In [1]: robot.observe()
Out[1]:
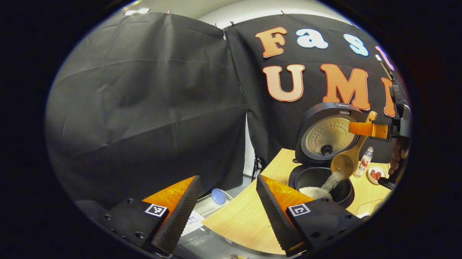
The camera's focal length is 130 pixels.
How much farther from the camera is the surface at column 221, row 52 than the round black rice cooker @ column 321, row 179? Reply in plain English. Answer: by 54 centimeters
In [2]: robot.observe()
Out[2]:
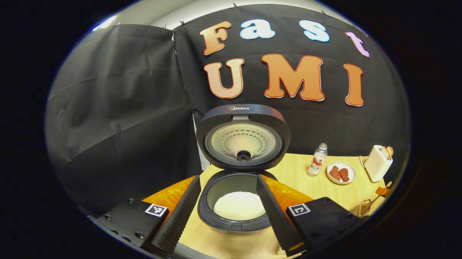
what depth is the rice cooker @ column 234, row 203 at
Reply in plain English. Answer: The camera is 34 centimeters from the rice cooker @ column 234, row 203.
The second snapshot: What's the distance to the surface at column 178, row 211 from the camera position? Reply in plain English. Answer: Estimated at 7 centimeters.
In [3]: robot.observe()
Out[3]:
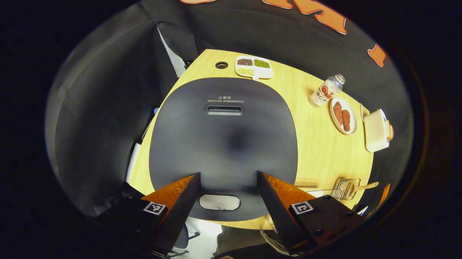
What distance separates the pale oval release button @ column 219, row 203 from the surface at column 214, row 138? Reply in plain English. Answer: roughly 11 centimeters
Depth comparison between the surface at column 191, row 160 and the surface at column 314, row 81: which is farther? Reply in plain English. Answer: The surface at column 314, row 81 is the more distant one.
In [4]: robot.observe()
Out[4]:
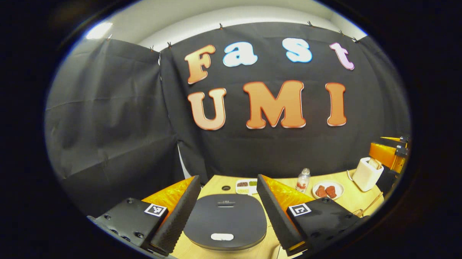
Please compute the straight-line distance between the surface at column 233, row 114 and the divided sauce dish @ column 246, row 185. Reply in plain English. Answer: Just about 52 centimeters.
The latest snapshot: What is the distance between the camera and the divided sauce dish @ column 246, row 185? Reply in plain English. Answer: Looks like 68 centimeters.
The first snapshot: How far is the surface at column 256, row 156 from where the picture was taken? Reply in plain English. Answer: It's about 125 centimeters away.
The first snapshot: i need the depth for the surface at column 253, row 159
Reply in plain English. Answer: I'd say 131 centimeters.
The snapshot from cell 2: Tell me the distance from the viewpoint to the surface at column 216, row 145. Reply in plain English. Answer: 33 centimeters from the camera.
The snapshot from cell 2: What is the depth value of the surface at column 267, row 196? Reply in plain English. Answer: 10 centimeters from the camera.
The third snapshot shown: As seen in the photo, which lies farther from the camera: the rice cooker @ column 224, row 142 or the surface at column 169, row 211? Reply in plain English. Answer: The rice cooker @ column 224, row 142 is deeper.
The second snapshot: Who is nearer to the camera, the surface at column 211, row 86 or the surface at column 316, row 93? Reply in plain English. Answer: I'd say the surface at column 316, row 93.
